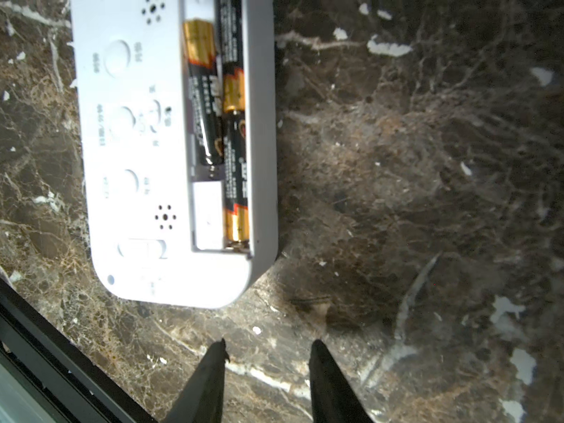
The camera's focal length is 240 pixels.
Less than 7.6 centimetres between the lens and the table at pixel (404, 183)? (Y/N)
N
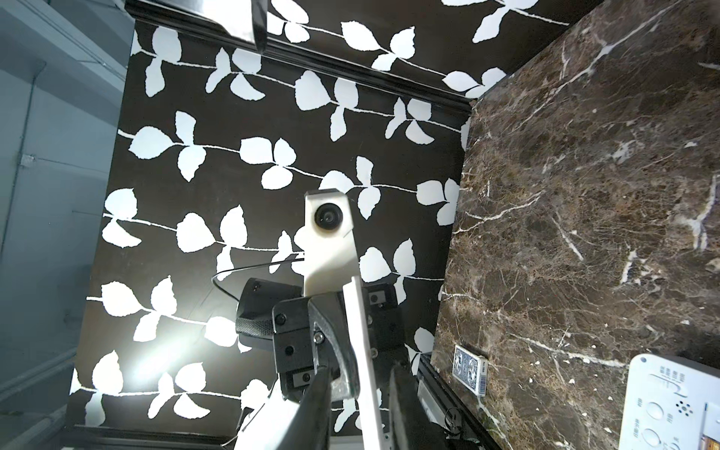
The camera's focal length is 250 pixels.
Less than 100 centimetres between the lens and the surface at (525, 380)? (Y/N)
Y
